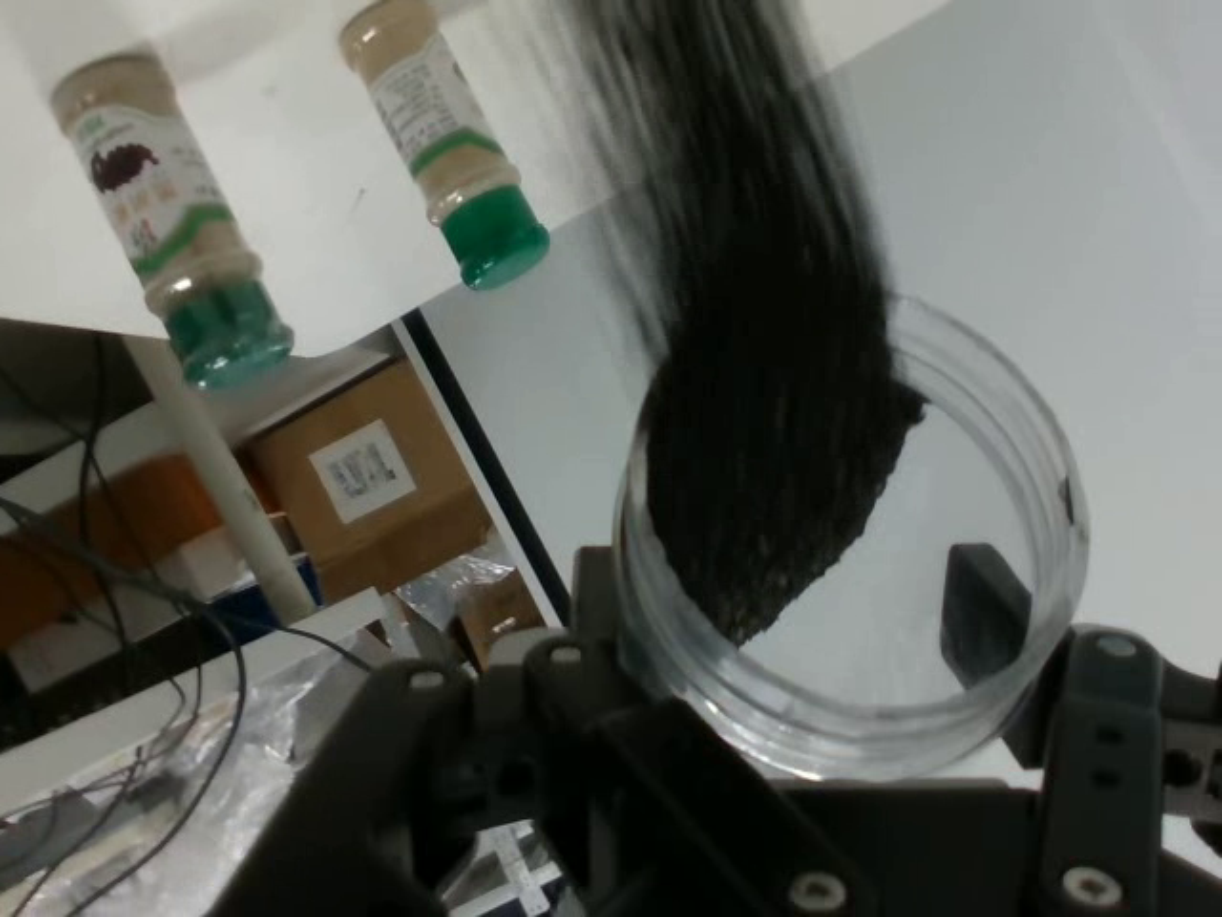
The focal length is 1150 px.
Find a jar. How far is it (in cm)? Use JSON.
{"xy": [117, 106], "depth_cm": 35.9}
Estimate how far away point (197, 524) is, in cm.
121.2
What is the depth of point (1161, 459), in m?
0.92
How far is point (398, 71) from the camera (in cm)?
40.8
